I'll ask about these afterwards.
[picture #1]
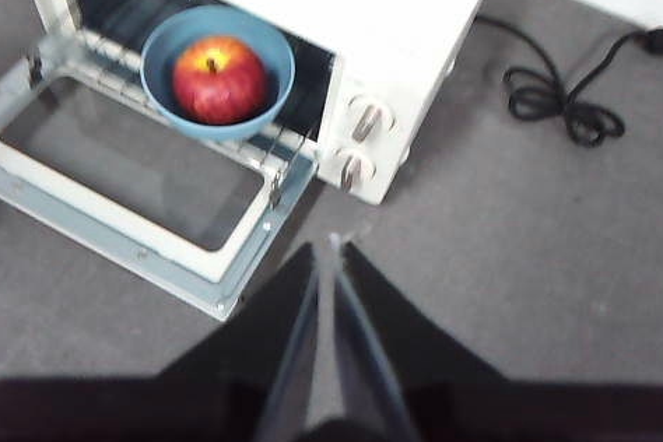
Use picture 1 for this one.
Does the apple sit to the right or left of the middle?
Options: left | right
left
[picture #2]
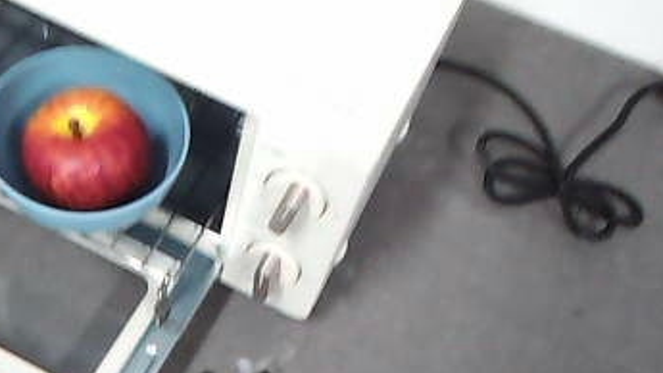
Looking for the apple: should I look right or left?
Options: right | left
left
